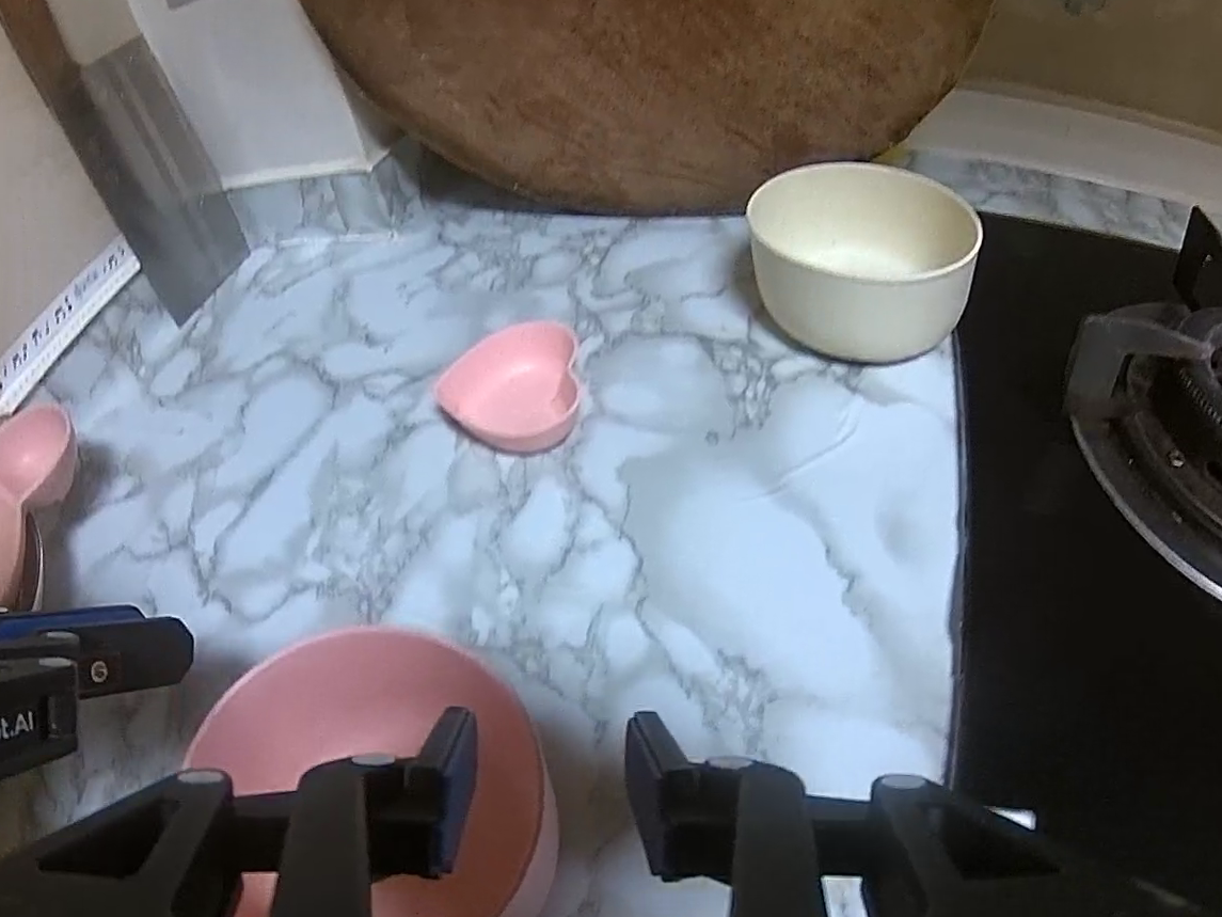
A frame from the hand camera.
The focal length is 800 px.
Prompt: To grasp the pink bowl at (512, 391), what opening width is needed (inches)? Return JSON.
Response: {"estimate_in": 2.6}

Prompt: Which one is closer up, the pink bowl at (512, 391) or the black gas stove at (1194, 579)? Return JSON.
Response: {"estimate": "black gas stove"}

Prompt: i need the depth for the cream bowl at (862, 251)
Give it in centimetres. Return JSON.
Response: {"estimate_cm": 37.4}

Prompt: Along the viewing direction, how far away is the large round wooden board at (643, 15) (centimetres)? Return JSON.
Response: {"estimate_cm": 34.3}

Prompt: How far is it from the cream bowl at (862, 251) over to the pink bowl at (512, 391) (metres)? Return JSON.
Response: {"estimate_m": 0.198}

